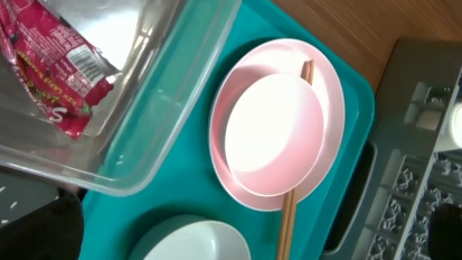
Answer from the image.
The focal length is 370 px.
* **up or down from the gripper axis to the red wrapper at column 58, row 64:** down
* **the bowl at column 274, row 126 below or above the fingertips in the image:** above
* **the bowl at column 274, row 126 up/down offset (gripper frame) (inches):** down by 5.6
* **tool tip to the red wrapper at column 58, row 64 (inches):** 8.9
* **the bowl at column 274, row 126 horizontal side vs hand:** right
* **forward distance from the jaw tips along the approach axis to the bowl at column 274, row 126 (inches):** 10.7
